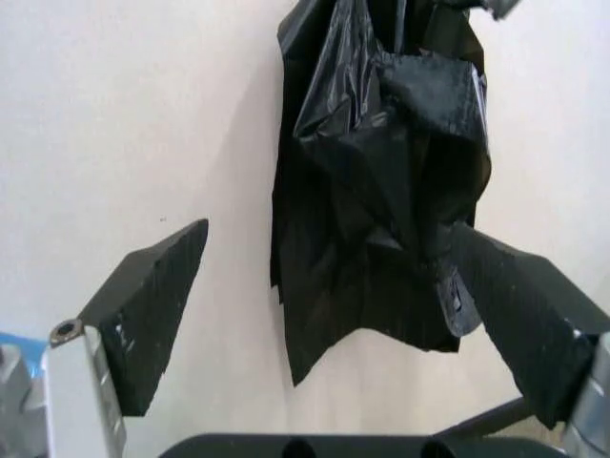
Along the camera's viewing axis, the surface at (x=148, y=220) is 40 cm out.
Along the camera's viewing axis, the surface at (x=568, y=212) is 67 cm out.
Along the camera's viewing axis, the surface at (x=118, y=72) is 35 cm out.
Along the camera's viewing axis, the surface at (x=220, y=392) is 50 cm out.
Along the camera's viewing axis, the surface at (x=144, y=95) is 37 cm out.
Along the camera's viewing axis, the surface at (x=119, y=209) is 39 cm out.
